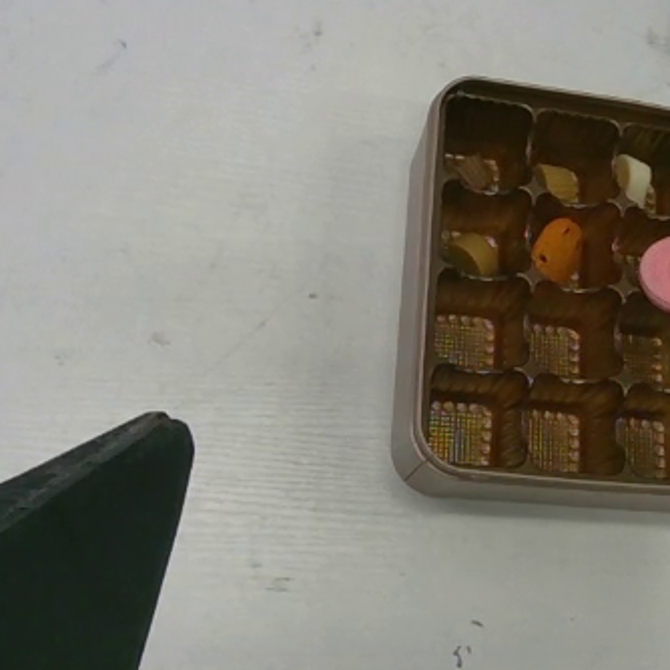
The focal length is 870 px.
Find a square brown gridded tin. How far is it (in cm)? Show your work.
Location: (562, 384)
Endpoints: (603, 504), (630, 103)
Size in pixels = sqrt((630 - 603)^2 + (504 - 103)^2) = 402 px
True size ≈ 18.9 cm
Distance from the camera = focal length * true size / size in pixels = 870 * 18.9 / 402 = 40.9 cm
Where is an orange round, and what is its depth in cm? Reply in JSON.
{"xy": [556, 253], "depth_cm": 40.5}
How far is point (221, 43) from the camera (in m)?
0.436
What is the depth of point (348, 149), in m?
0.434
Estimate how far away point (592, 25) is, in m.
0.490
